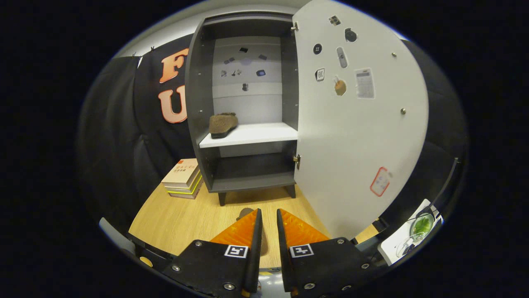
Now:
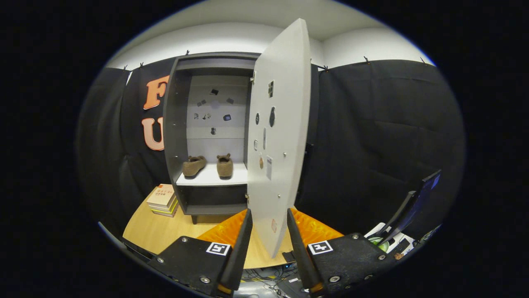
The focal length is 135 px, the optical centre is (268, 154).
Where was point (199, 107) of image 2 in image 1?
[227, 64]
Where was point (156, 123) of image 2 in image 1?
[174, 93]
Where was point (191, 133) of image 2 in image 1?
[218, 91]
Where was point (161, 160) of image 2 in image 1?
[183, 133]
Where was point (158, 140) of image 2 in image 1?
[178, 110]
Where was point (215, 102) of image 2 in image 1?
[245, 59]
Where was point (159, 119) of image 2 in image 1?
[179, 88]
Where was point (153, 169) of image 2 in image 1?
[173, 143]
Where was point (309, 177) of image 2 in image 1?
hidden
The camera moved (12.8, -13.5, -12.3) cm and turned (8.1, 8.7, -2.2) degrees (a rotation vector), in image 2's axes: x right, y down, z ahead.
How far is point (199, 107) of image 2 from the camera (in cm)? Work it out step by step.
Same point in image 1: (227, 64)
Lens distortion: too large to triangulate
Depth ≈ 65.9 cm
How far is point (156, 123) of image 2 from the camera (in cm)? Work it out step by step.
Same point in image 1: (174, 93)
Lens distortion: too large to triangulate
Depth ≈ 75.4 cm
